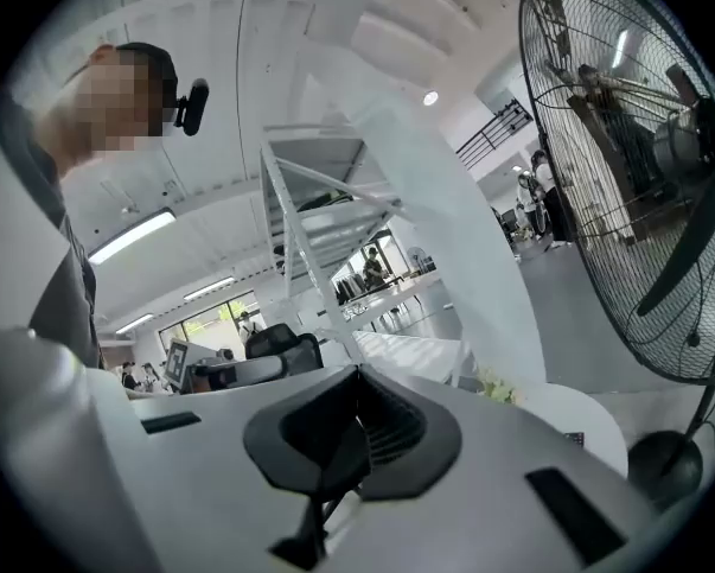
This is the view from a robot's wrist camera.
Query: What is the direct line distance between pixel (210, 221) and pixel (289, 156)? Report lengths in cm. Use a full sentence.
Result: Going straight from pixel (210, 221) to pixel (289, 156) covers 212.2 cm.
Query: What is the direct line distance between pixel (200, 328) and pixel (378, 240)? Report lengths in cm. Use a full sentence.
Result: Going straight from pixel (200, 328) to pixel (378, 240) covers 562.5 cm.
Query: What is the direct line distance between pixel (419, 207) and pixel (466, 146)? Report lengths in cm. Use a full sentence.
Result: Going straight from pixel (419, 207) to pixel (466, 146) covers 537.7 cm.
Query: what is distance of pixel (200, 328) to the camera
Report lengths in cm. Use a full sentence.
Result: Looking through the camera, pixel (200, 328) is about 379.1 cm away.
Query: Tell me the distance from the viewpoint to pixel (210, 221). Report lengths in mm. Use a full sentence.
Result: Seen from the camera, pixel (210, 221) lies at a depth of 1993 mm.
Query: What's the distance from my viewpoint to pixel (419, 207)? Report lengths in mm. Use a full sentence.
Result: Seen from the camera, pixel (419, 207) lies at a depth of 629 mm.
